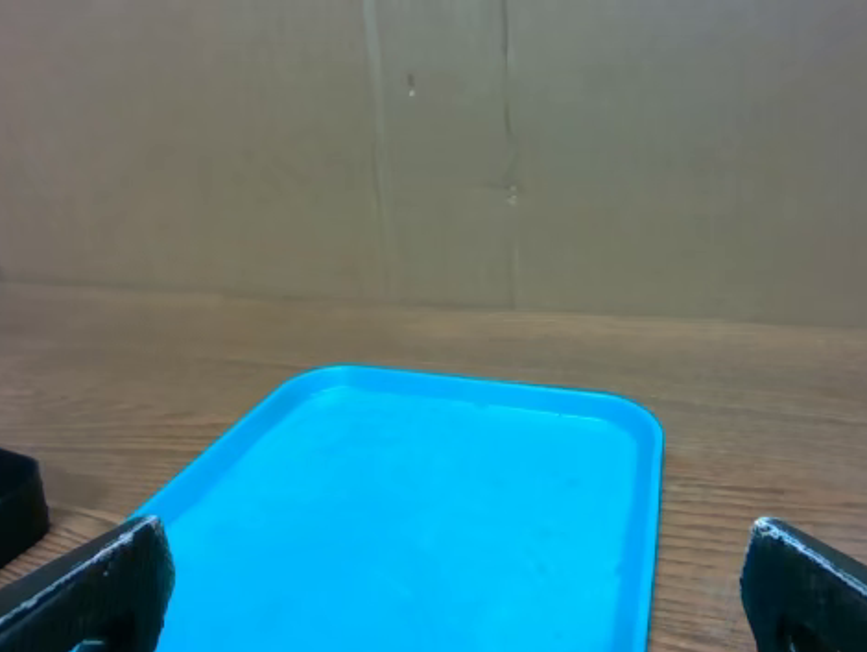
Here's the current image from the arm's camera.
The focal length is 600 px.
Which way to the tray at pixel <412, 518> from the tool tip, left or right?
Left
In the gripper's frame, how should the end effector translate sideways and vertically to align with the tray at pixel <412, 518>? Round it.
Left 1 inch, down 7 inches
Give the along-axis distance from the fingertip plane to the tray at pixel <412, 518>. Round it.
8 inches
